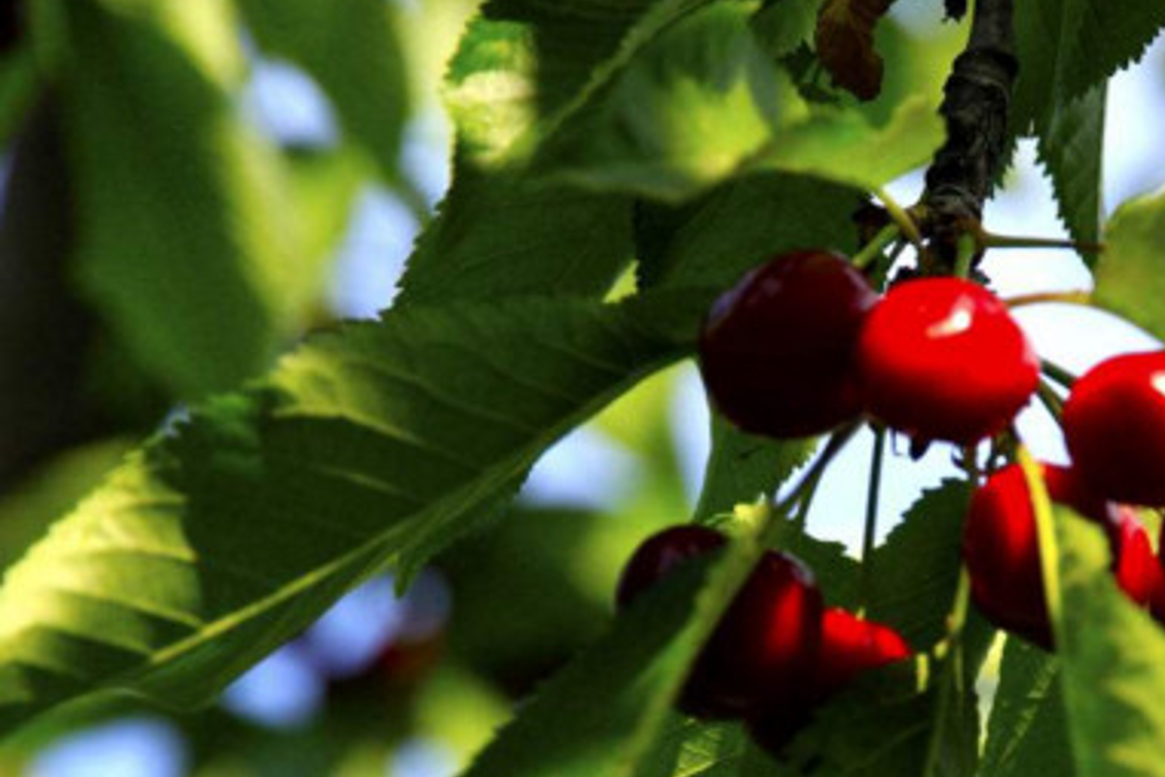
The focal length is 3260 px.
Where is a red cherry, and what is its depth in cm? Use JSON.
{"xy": [744, 631], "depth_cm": 40.4}
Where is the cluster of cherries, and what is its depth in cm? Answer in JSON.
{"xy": [973, 399], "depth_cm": 40.1}
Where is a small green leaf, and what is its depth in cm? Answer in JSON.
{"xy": [1132, 757], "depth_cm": 37.1}
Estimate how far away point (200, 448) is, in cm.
40.3
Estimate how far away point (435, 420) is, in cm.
40.5
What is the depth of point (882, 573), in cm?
45.1
